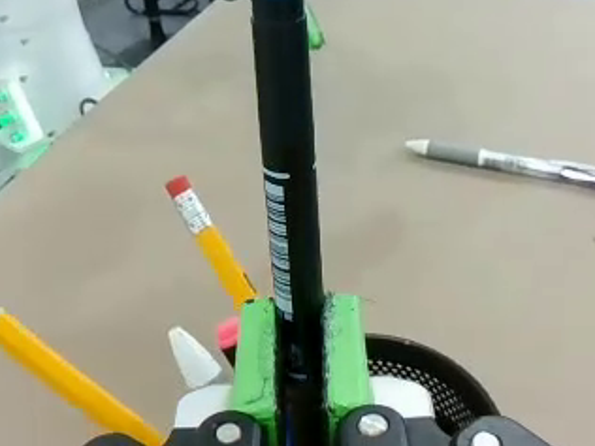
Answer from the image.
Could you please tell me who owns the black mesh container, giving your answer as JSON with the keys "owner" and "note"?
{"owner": null, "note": "The owner can't be told from the photo."}
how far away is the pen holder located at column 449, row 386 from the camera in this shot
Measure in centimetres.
~19.3 cm
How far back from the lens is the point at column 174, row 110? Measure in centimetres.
~52.7 cm
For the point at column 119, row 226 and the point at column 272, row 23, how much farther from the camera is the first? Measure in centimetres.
~31.5 cm
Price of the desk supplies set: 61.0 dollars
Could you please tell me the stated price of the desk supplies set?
61.0 dollars
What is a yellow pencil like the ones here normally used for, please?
Writing or drawing
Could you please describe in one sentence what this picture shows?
A gripper with green pads holds a black stick-shaped item with a barcode above a tabletop, with a black mesh container, yellow pencils and a grey and silver pen nearby.
